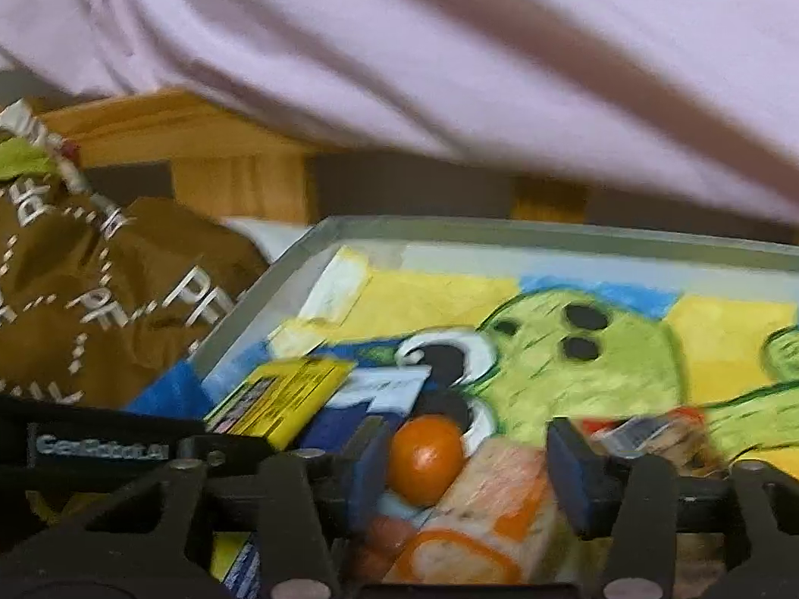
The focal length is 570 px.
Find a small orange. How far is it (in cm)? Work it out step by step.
Location: (426, 458)
Endpoints: (396, 494), (452, 421)
Apparent span = sqrt((452 - 396)**2 + (494 - 421)**2) = 92 px
Physical span ~ 3.4 cm
Distance from the camera = focal length * physical span / apparent span = 570 * 3.4 / 92 = 21.1 cm
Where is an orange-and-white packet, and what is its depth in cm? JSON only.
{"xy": [485, 500], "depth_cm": 16.0}
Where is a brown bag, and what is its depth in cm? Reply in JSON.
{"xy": [45, 288], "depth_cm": 26.2}
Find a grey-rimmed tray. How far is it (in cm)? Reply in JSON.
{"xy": [614, 235], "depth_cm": 29.4}
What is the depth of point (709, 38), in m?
0.264
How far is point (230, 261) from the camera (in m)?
0.299
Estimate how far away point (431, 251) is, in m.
0.332
